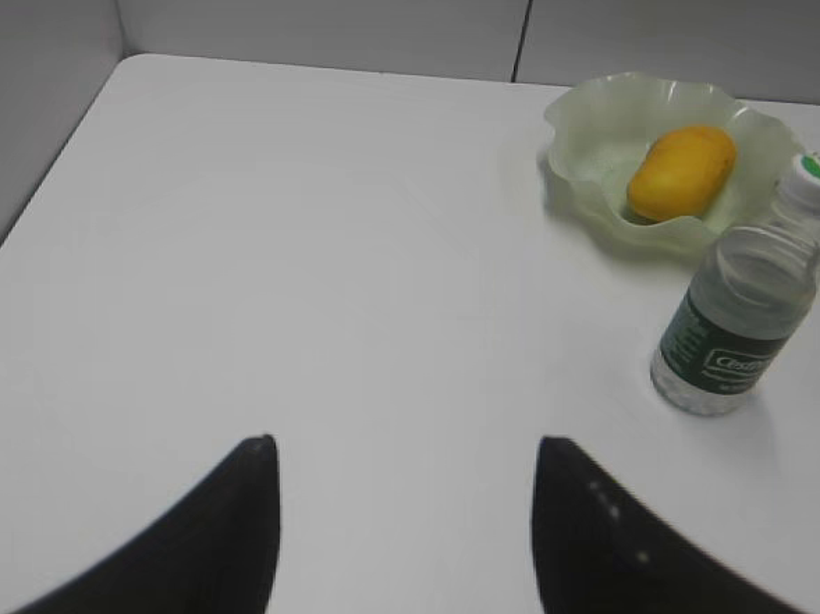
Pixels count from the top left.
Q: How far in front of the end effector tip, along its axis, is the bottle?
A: 24.1 centimeters
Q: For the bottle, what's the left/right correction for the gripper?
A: right by 18.5 centimeters
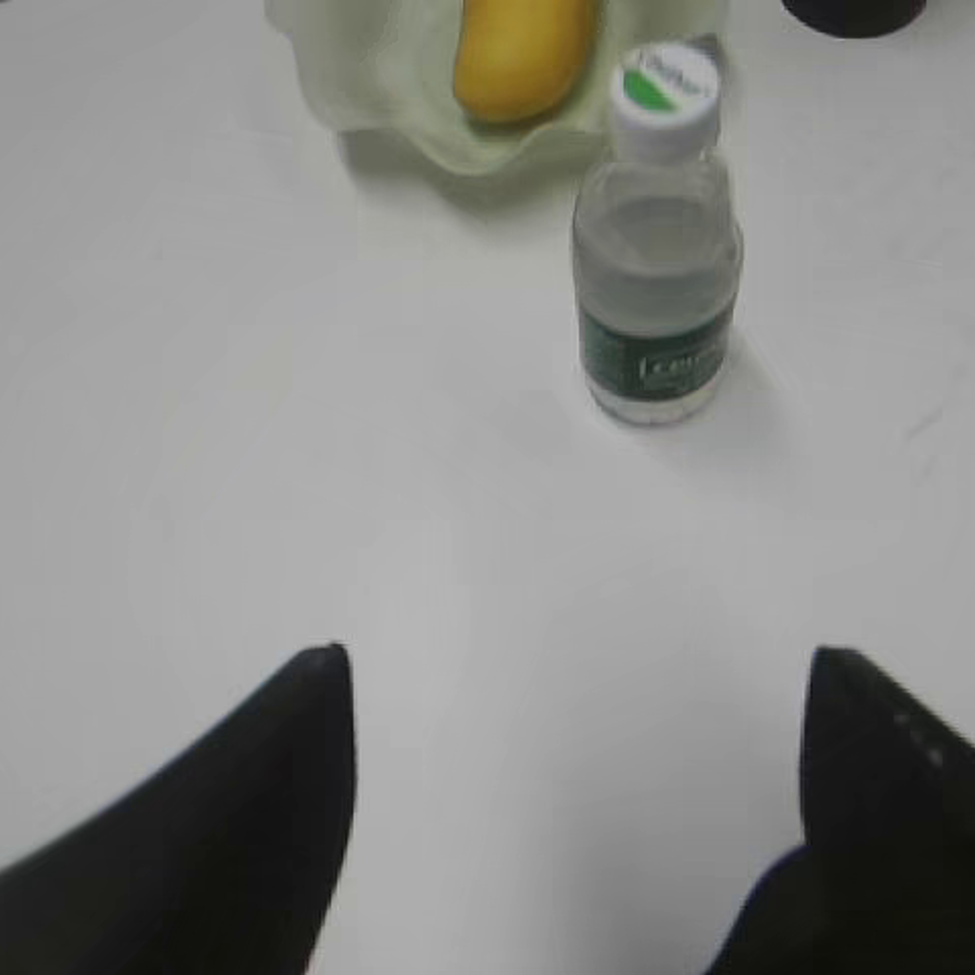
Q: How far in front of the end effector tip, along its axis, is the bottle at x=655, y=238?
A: 21.6 centimeters
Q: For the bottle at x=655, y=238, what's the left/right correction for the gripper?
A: right by 2.8 centimeters
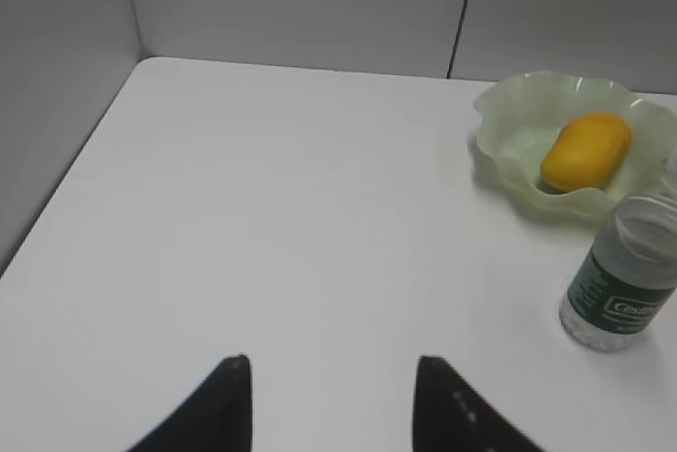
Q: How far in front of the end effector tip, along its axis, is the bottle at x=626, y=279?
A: 24.0 centimeters
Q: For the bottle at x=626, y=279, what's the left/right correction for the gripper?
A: right by 20.0 centimeters
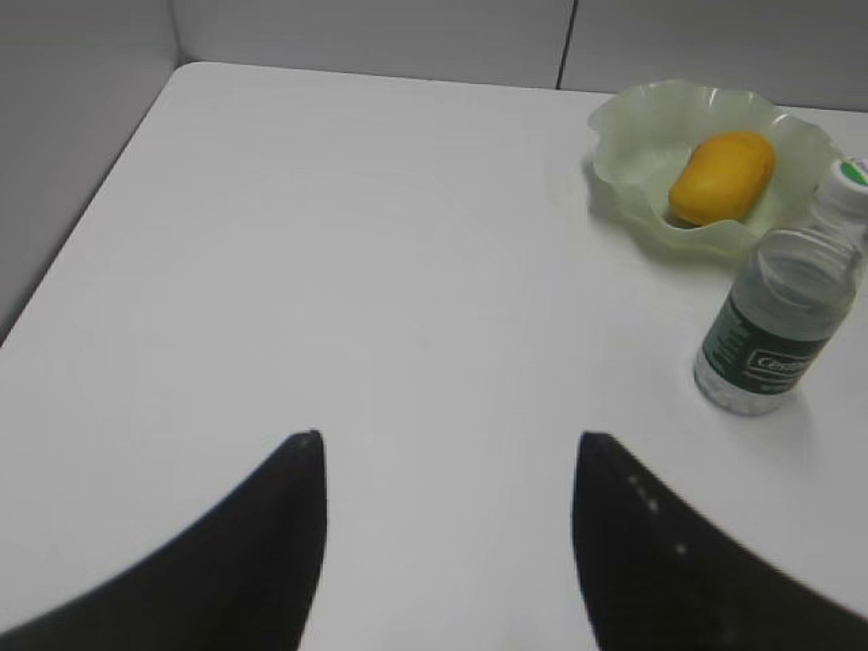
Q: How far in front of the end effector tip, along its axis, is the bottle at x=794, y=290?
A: 23.9 centimeters
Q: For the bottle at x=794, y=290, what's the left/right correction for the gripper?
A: right by 18.8 centimeters
